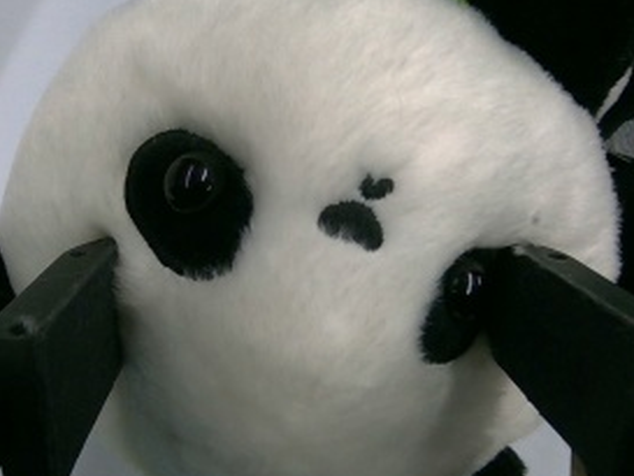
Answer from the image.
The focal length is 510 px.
[request] is the point at (598, 423) further away than 2 inches from cam
Answer yes or no.
[reply] Yes
[request] how far between the point at (154, 398) and the point at (454, 80)
Reply in plain English.
[reply] roughly 3.1 inches
[request] Report the depth value at the point at (163, 42). Reply in plain English.
[reply] Approximately 3.3 inches.
[request] For this image, determine the depth of the point at (228, 344). Reply in plain English.
[reply] The camera is 3.3 inches from the point at (228, 344).
